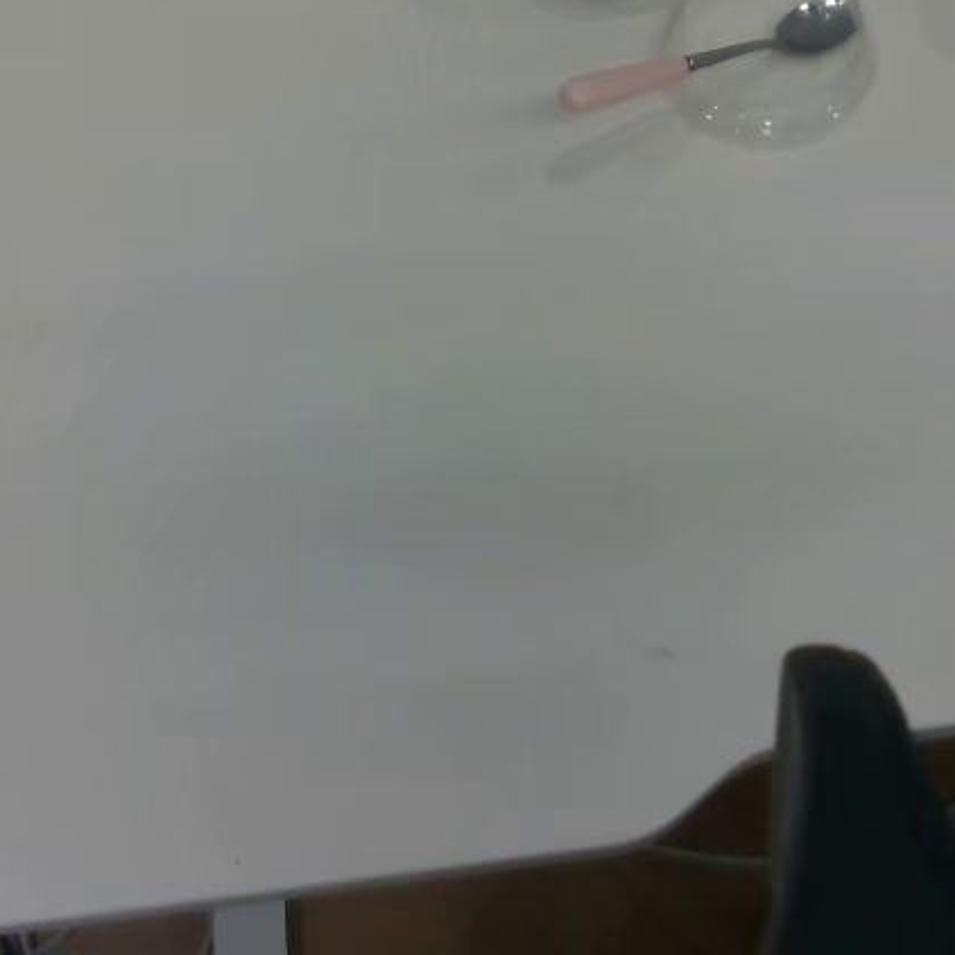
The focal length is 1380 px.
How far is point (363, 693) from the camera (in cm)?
47.4
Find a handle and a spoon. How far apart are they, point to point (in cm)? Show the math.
Handle: pixel (596, 89), depth ≈ 56.2 cm
Spoon: pixel (818, 26), depth ≈ 58.3 cm
Gap across the image ≈ 9.9 cm
Depth gap = 58.3 - 56.2 = 2.1 cm
Total distance = √(gap across the image² + depth gap²) = √(9.9² + 2.1²) = 10.1 cm
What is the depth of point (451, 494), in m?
0.504
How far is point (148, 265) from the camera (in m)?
0.546
